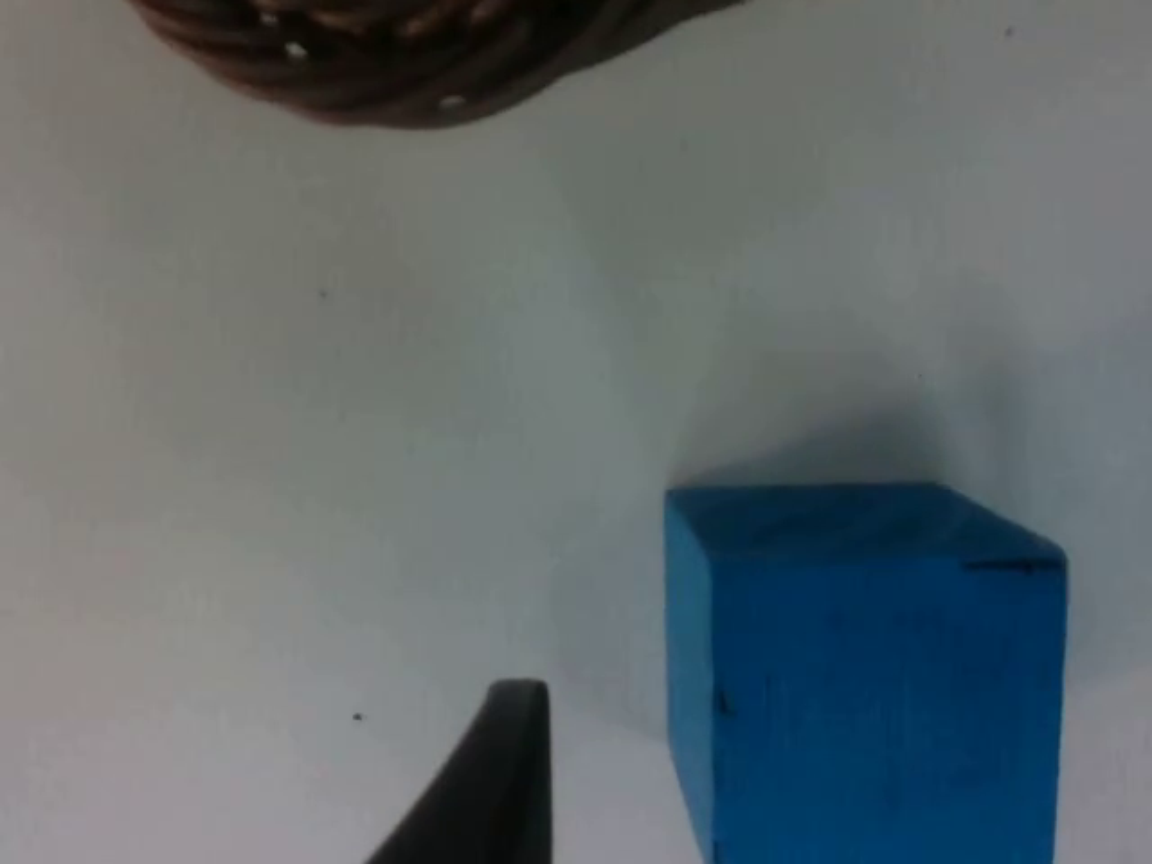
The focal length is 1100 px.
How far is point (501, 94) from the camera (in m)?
0.131
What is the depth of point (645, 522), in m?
0.197
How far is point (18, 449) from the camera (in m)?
0.191
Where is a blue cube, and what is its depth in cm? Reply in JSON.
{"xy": [866, 670], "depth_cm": 15.1}
